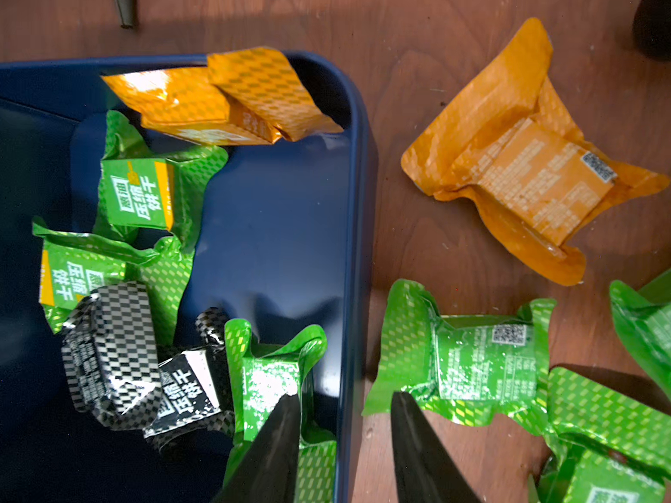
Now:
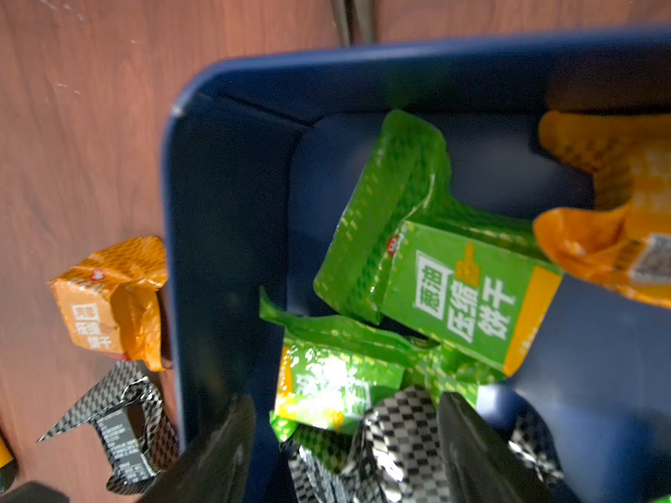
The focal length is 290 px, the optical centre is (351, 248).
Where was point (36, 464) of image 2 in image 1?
out of view
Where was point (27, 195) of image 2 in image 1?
out of view
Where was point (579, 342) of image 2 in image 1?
[258, 187]
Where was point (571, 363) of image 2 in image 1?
[257, 202]
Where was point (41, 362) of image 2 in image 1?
out of view
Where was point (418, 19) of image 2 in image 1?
out of view
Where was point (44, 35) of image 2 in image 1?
out of view
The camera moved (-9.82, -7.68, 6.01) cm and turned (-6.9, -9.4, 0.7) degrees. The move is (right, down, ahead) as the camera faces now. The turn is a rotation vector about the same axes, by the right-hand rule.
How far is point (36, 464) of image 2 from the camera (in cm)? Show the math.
Match in image 1: out of view, so can't triangulate
Depth ≈ 24.1 cm
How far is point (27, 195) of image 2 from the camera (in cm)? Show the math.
Match in image 1: out of view, so can't triangulate
Depth ≈ 17.4 cm
